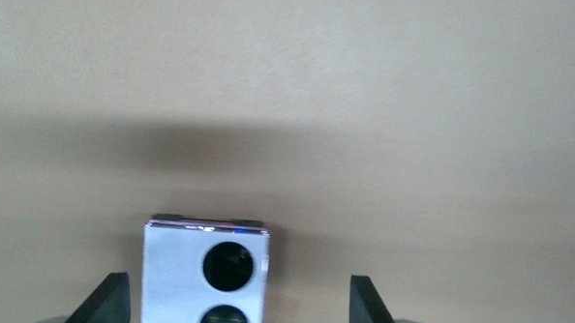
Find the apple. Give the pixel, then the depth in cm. There isn't an apple in this view.
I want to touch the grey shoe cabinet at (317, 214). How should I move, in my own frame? No grey shoe cabinet in view, so I can't say.
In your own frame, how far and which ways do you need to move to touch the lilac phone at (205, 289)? The three-part move needed to put the fingertips on the lilac phone at (205, 289) is 2.7 centimetres to the left, 3.6 centimetres down and 6.3 centimetres forward.
